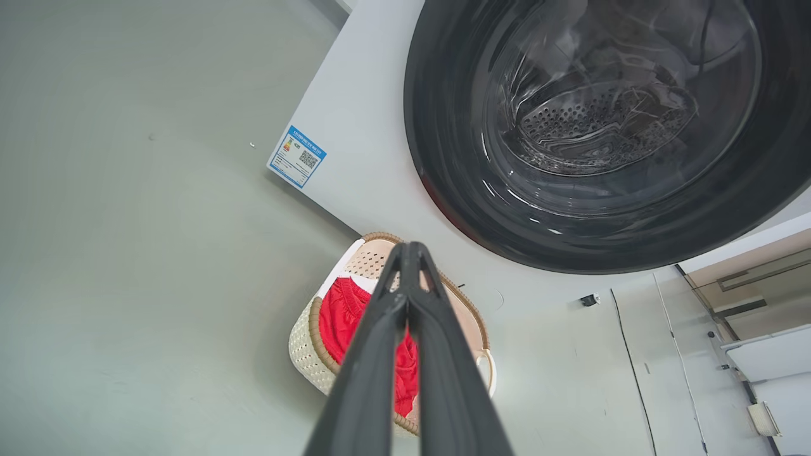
Q: The blue sticker width?
A: Approximately 7 cm.
Q: Next, the distance between the red garment at <344, 303> and the laundry basket at <313, 356>.
A: Approximately 13 cm.
